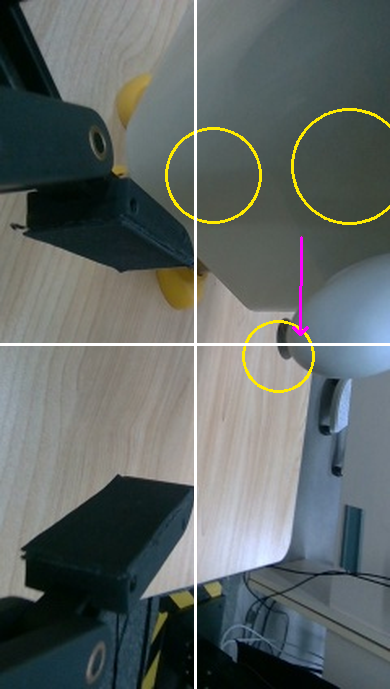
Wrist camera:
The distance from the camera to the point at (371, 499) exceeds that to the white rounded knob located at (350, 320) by 116 cm.
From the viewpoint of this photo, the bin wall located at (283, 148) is 11 cm away.
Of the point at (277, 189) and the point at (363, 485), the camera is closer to the point at (277, 189).
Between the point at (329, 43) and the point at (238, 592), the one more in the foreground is the point at (329, 43).
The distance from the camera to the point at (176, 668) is 107 cm.
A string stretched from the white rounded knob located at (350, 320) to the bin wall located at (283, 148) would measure 7 cm.
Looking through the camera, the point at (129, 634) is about 99 cm away.
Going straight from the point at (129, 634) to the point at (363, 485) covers 90 cm.
